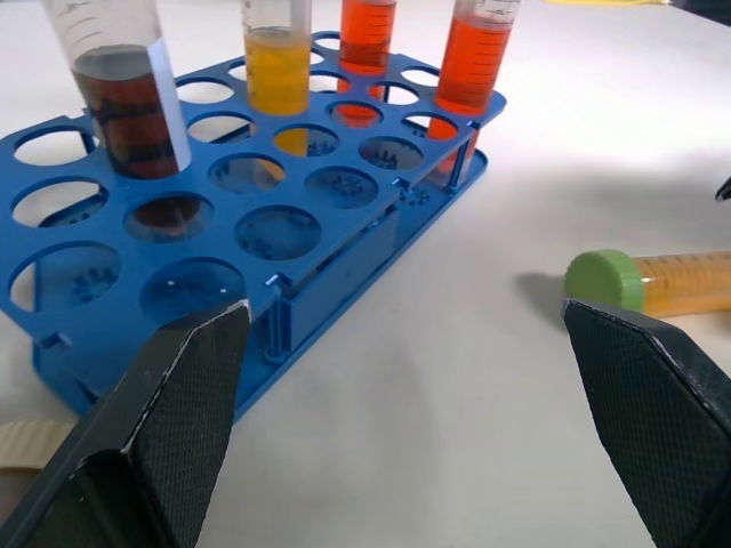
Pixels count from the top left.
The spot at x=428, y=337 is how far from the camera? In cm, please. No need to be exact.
18 centimeters.
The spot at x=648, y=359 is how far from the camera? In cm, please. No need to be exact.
7 centimeters.
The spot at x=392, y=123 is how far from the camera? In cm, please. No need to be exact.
21 centimeters.
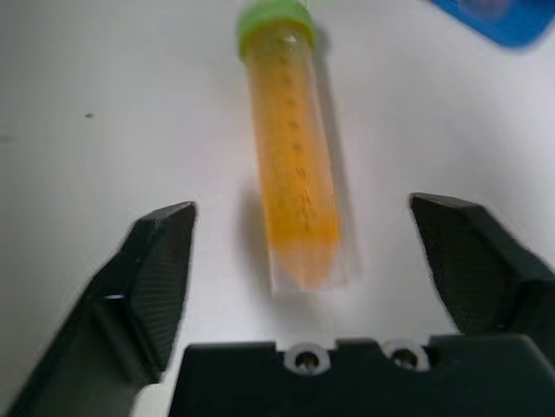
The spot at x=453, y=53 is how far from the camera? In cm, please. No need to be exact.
17 centimeters.
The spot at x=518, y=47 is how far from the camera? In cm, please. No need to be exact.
17 centimeters.
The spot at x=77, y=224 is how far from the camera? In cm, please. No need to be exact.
14 centimeters.
